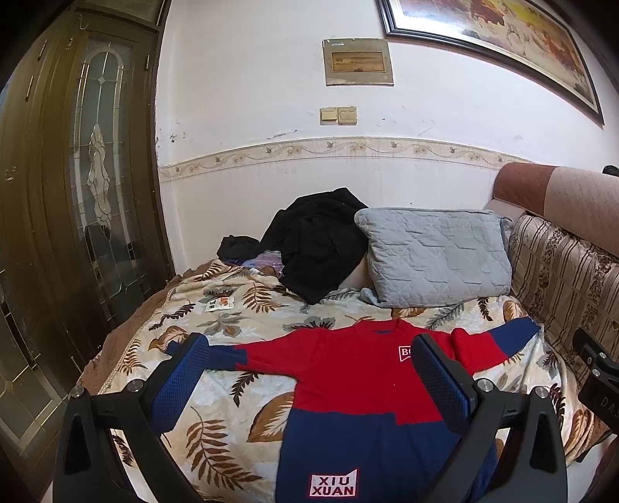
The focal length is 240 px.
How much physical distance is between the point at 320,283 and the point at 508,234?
30.70 inches

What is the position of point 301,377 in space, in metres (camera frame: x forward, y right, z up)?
(0.475, -0.014, -0.241)

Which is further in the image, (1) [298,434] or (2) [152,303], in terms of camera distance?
(2) [152,303]

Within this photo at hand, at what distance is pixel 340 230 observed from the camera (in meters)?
0.901

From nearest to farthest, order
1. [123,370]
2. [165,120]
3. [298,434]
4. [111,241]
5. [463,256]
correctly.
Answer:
[298,434] < [123,370] < [463,256] < [111,241] < [165,120]

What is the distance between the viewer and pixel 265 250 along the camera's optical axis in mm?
1094

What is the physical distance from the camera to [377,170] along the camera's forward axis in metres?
1.009

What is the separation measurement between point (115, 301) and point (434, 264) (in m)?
1.397

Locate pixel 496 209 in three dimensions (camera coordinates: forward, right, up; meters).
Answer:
(0.824, 0.873, 0.261)

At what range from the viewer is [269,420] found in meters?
0.374

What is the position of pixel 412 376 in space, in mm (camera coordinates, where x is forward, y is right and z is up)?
(457, 235, -249)

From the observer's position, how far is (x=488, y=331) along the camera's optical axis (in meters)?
0.532

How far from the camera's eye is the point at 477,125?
80.4 cm

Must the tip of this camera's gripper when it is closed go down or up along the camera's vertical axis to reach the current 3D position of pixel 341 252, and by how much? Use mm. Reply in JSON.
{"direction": "up", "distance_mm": 83}

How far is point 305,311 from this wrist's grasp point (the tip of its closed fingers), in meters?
0.630

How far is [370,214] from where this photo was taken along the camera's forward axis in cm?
80.2

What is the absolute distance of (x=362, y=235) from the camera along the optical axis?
0.872m

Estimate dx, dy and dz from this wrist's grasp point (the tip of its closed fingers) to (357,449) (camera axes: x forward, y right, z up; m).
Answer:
(0.173, 0.082, -0.272)

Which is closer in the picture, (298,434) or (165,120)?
(298,434)

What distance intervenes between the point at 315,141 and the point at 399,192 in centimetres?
46.2

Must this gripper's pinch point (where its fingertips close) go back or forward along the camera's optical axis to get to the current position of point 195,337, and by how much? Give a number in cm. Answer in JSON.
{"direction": "back", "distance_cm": 3.3}

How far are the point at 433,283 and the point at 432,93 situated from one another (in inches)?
36.27

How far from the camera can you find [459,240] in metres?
0.715

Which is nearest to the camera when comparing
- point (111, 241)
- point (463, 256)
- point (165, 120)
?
point (463, 256)

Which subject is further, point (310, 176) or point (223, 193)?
point (223, 193)

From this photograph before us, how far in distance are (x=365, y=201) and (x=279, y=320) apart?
700 mm

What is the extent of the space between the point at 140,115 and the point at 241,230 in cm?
93.8
